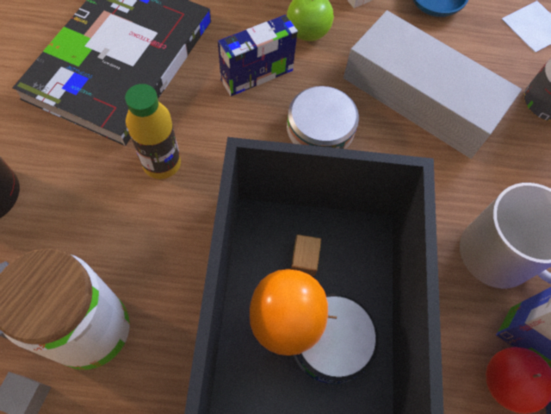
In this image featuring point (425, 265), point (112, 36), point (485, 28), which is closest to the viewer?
point (425, 265)

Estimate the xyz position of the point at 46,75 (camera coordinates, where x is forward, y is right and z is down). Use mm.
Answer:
(632, -282, -161)

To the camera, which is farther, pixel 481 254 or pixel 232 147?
pixel 481 254

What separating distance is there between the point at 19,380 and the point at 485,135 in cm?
55.1

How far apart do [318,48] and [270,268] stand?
319mm

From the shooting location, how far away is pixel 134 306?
54.4 centimetres

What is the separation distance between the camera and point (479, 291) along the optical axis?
568 millimetres

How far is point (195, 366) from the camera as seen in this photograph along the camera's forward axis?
40.7 centimetres

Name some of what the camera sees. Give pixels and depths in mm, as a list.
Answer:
- box [430, 83]: 613 mm
- jar [61, 310]: 395 mm
- book [112, 59]: 646 mm
- can [342, 343]: 501 mm

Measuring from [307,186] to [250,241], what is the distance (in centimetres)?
9.0

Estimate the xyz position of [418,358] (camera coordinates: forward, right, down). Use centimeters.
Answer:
(44.6, 12.4, 13.1)

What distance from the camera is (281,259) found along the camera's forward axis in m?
0.570

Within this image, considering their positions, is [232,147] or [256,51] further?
[256,51]

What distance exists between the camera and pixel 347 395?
0.514m

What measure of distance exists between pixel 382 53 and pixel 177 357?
42.5cm

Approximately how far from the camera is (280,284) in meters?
0.451

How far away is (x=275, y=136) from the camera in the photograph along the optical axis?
63.9cm

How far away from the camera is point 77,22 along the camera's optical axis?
668 mm
